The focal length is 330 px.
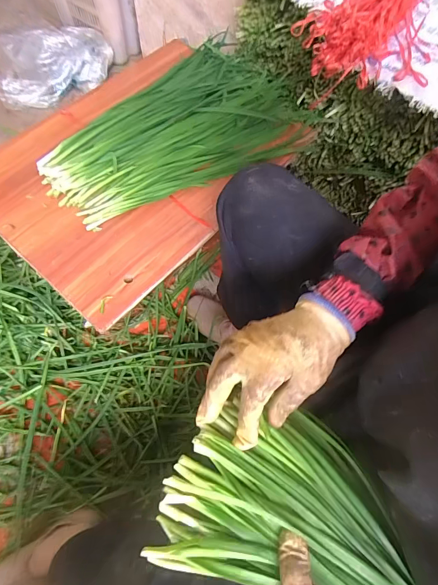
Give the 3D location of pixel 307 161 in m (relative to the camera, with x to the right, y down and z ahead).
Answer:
(0.226, -0.332, 0.858)

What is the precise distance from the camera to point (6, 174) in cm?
60.0

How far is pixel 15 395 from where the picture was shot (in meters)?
0.709

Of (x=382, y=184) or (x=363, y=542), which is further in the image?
(x=382, y=184)

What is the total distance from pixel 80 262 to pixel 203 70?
1.484ft

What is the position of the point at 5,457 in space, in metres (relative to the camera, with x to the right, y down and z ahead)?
(-0.434, 0.336, 0.674)

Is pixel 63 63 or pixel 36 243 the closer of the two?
pixel 36 243

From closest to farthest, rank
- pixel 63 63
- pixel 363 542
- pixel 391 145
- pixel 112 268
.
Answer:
pixel 363 542
pixel 112 268
pixel 391 145
pixel 63 63

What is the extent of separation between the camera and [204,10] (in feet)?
2.751

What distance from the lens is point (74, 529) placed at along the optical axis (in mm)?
571

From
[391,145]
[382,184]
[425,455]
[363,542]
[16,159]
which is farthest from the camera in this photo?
[382,184]

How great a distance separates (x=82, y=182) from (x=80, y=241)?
0.096 m

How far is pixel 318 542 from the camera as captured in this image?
265 mm

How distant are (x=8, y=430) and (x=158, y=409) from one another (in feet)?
1.036

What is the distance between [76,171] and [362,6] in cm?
56.2

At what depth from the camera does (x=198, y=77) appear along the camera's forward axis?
657mm

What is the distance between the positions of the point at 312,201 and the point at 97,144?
351 millimetres

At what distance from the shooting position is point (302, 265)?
42.6 cm

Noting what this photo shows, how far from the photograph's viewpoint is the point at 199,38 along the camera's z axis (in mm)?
927

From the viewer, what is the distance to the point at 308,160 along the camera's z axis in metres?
0.852

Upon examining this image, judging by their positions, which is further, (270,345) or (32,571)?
(32,571)

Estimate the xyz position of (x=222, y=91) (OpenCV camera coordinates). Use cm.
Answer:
(0.7, -38.1, 64.2)

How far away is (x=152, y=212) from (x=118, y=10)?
928 mm
